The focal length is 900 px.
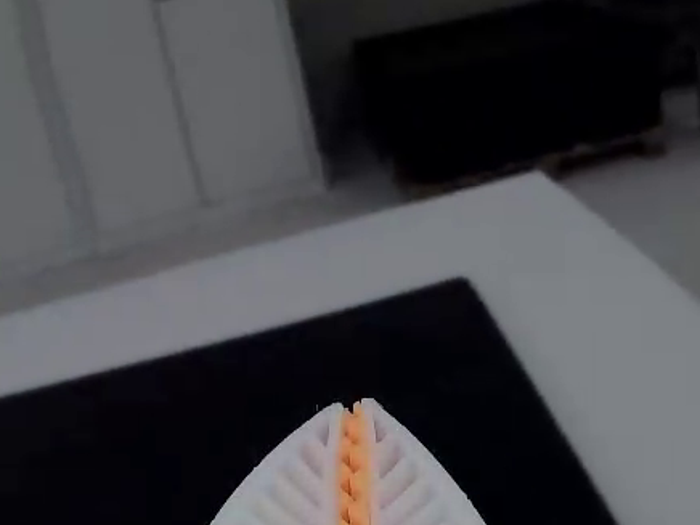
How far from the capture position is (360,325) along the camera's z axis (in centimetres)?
82.9

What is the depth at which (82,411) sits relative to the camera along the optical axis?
77.8 centimetres

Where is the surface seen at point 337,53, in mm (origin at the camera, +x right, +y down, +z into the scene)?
(-52, -934, 3892)

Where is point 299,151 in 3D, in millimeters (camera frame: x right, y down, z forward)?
(-201, -441, 3527)

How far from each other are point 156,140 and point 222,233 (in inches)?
18.09

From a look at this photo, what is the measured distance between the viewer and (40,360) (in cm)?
93.7

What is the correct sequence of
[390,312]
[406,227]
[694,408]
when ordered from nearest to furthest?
[694,408] → [390,312] → [406,227]

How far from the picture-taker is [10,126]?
131.30 inches

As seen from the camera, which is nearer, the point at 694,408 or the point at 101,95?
the point at 694,408

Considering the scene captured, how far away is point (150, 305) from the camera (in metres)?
1.015

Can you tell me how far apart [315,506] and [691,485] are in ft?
1.643

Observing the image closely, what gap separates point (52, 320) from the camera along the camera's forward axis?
104.0 centimetres

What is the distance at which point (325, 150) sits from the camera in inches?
157.03

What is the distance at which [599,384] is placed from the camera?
679mm

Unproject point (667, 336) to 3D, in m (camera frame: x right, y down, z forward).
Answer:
(0.273, 0.062, 0.720)

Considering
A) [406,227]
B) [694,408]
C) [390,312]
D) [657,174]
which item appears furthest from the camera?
[657,174]

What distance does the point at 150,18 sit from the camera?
3.255 m

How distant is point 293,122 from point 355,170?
458 millimetres

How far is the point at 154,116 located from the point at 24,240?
0.775 meters

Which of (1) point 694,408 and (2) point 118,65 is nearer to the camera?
(1) point 694,408

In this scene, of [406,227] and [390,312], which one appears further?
[406,227]

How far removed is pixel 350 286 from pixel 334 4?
308.7 cm

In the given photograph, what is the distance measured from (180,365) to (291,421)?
0.572ft
